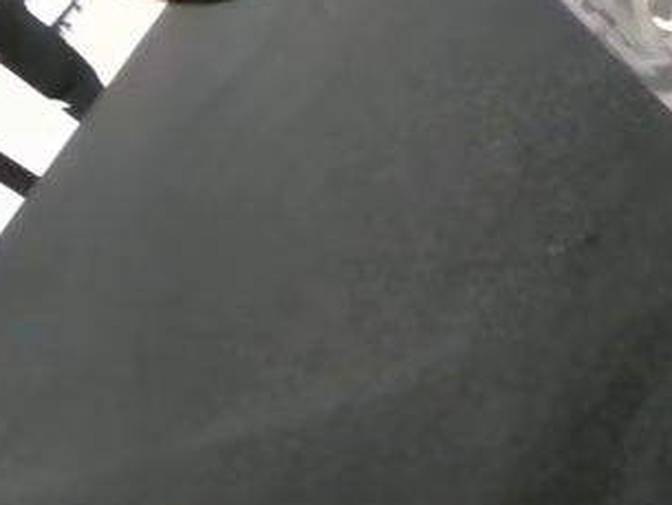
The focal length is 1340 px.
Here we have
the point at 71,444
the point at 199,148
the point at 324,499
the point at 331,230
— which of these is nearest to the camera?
the point at 324,499

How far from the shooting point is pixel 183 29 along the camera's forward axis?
57.0cm

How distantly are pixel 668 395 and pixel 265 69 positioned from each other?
0.277 metres

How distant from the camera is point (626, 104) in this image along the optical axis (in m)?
0.187

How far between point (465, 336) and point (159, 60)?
0.410 meters

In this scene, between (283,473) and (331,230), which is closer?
(283,473)

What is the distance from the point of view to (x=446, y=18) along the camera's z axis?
28.5cm

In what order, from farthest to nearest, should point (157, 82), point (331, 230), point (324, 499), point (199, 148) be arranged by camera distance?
1. point (157, 82)
2. point (199, 148)
3. point (331, 230)
4. point (324, 499)

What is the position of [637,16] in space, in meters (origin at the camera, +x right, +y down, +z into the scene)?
(0.032, -0.025, 0.140)

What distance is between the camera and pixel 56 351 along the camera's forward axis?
36.8 centimetres

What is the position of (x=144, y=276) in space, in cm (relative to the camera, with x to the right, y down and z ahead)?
(-4.8, 0.6, 34.6)

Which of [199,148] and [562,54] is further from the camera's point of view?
[199,148]

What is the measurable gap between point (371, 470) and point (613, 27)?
6.7 cm

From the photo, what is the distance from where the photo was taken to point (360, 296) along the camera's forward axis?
0.723 feet

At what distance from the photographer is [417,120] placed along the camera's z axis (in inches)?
10.13

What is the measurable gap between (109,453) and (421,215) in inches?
3.53

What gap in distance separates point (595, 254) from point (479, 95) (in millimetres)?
77

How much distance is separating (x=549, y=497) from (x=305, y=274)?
11.6 cm

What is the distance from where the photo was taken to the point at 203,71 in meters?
0.476

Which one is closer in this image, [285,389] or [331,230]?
[285,389]

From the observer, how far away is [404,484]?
16.6 cm

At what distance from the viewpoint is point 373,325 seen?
208 mm

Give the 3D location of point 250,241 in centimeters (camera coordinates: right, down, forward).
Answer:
(-1.8, -0.2, 29.3)
